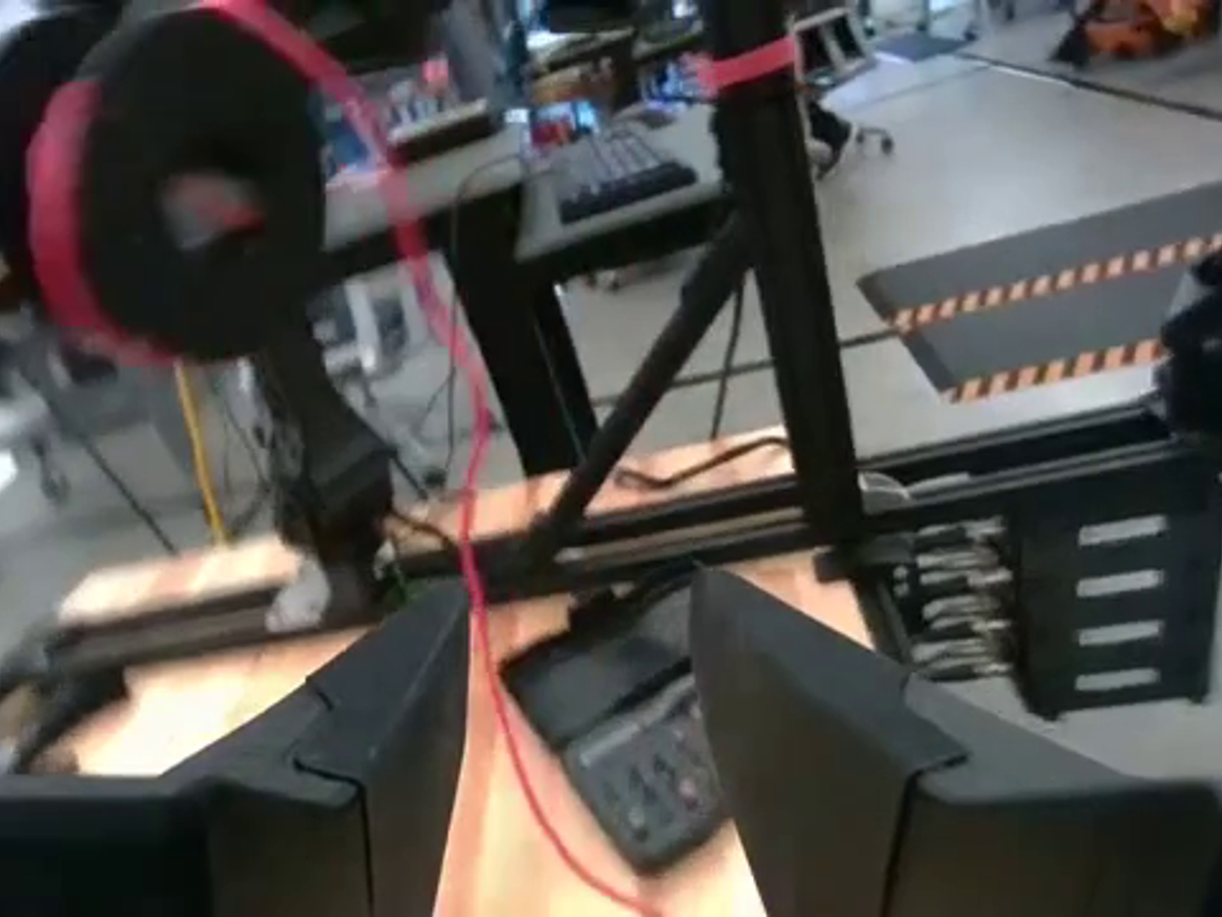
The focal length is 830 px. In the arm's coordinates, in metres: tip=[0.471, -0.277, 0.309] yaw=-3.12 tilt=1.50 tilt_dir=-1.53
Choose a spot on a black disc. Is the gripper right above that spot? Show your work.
Black disc: pixel (26, 64)
Going straight down, the gripper lands: below the image
Offset right in the image: about -0.133 m
Offset up in the image: about 0.183 m
Image right, in the arm's axes = (cos(yaw), sin(yaw)) = (cos(-3.12), sin(-3.12)) = (-1.000, -0.022)
Image up, in the arm's axes = (-sin(yaw), cos(yaw)) = (0.022, -1.000)
Move = offset right * image right + offset up * image up = -0.133 * (-1.000, -0.022) + 0.183 * (0.022, -1.000) = (0.137, -0.180) m
New position = tip + move = (0.471, -0.277) + (0.137, -0.180) = (0.608, -0.457) m
Length of the move = sqrt(0.137^2 + (-0.180)^2) = 0.226 m
Lined up (within 0.02 m)? 0.226 >= 0.02, so no
